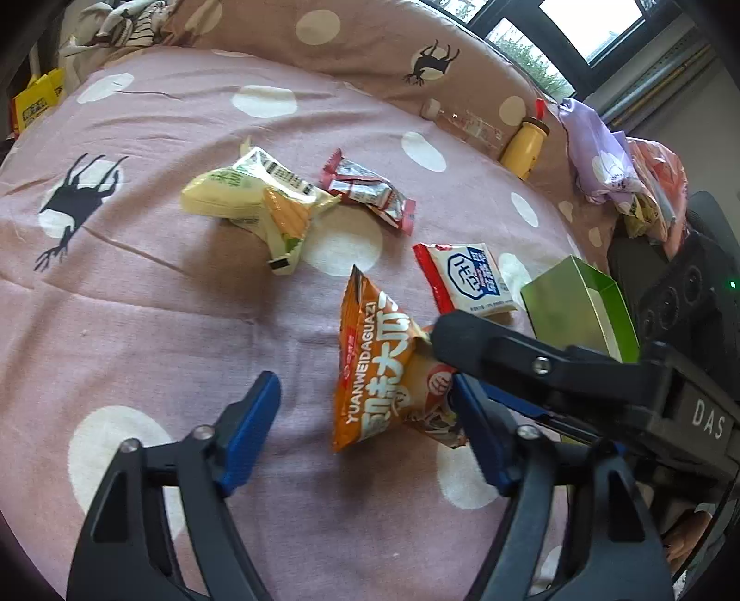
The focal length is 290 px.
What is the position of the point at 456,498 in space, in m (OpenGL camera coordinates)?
(0.052, -0.119, -0.137)

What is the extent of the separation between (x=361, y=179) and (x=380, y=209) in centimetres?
2.8

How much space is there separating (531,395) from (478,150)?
479 millimetres

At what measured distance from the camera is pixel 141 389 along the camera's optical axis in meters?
0.092

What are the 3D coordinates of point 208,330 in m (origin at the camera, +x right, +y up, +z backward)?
(-0.079, -0.013, -0.122)

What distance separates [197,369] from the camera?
0.366ft

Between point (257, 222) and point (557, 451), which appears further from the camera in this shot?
point (257, 222)

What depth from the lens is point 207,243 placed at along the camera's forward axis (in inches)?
5.46

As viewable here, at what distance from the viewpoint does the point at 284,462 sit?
0.366 ft

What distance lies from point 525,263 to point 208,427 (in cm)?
33.7

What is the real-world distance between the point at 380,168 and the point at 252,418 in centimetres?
23.4

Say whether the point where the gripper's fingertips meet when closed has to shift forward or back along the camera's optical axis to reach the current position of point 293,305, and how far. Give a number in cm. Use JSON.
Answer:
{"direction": "forward", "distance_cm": 2.0}

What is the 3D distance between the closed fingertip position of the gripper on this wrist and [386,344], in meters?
0.029

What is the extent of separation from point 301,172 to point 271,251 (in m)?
0.089

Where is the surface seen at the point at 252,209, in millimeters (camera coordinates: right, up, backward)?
(-60, 47, -130)

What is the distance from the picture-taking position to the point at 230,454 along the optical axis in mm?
64

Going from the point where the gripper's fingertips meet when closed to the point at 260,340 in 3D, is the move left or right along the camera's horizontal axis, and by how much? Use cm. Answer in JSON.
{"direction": "left", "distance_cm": 5.5}

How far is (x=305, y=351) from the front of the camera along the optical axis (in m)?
0.142

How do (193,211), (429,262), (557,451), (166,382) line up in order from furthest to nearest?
(429,262), (193,211), (166,382), (557,451)

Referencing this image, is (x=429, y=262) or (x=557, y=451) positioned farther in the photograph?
(x=429, y=262)

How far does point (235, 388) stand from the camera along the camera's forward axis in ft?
0.384

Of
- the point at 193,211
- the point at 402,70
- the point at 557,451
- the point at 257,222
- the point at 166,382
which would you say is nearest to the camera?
the point at 557,451

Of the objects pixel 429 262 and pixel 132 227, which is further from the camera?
pixel 429 262

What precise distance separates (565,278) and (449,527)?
22.6 cm

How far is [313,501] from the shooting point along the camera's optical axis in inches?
4.22

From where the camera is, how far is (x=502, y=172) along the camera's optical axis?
1.355 feet

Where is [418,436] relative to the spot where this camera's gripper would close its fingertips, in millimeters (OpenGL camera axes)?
(28, -42, -18)
